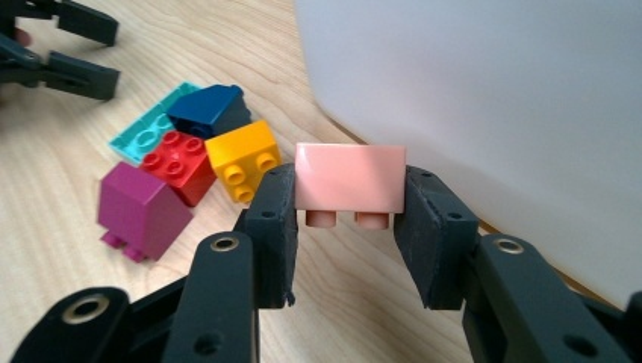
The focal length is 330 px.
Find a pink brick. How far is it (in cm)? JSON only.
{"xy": [349, 179], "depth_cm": 9.6}
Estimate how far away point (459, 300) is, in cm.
7.9
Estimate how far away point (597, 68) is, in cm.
7.2
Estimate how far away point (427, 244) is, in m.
0.079
